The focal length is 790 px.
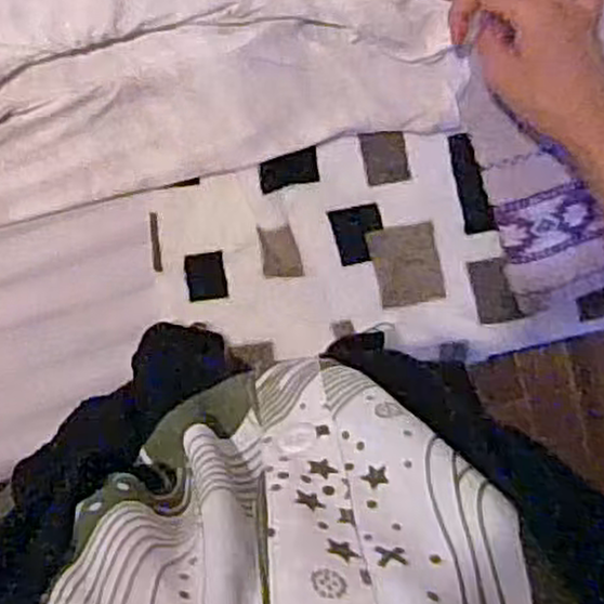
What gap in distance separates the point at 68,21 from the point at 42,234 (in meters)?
0.145

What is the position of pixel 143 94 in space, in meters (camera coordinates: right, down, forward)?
(-0.105, -0.137, 0.499)

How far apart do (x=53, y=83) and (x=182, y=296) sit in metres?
0.170

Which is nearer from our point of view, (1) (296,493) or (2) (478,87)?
(1) (296,493)

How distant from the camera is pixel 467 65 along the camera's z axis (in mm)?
537

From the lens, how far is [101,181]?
51.6 cm

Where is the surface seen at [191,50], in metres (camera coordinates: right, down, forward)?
(-0.072, -0.163, 0.491)

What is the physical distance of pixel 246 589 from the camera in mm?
251

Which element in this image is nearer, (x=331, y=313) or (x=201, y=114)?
(x=201, y=114)

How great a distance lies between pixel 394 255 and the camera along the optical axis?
57.7 centimetres

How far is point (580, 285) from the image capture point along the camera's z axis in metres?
0.606

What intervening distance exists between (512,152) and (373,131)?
0.317 feet

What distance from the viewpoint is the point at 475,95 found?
547 mm

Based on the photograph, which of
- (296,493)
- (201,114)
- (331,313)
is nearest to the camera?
(296,493)

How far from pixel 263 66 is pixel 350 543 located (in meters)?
0.335

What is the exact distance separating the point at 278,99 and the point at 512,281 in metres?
0.216

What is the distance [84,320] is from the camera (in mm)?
543

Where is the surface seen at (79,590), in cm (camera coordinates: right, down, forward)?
(-6.9, 8.7, 24.5)

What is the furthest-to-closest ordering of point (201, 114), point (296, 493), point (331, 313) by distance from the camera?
1. point (331, 313)
2. point (201, 114)
3. point (296, 493)

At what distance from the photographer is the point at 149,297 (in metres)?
0.544

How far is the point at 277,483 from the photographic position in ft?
0.932

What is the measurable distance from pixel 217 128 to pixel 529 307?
0.261 metres

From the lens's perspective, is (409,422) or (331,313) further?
(331,313)
